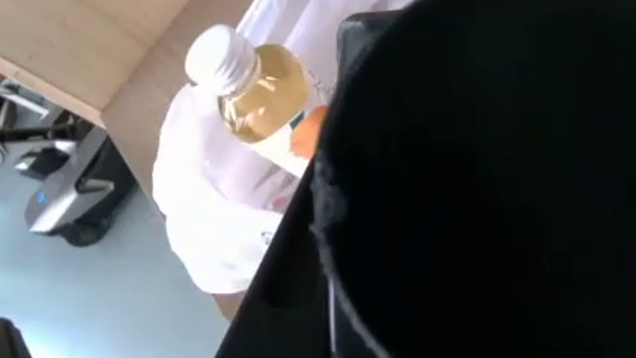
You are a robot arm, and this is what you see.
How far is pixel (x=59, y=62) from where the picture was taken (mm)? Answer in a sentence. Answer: The camera is separated from pixel (x=59, y=62) by 708 mm.
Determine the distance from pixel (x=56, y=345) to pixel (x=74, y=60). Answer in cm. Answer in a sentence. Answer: The straight-line distance between pixel (x=56, y=345) and pixel (x=74, y=60) is 134 cm.
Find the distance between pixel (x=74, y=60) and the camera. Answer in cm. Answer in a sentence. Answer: Seen from the camera, pixel (x=74, y=60) lies at a depth of 72 cm.
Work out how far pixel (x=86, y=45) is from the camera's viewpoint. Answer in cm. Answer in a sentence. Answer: The depth of pixel (x=86, y=45) is 71 cm.
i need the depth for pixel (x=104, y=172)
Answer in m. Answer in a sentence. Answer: In this image, the depth of pixel (x=104, y=172) is roughly 1.80 m.
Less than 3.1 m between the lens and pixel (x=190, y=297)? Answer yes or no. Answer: Yes.
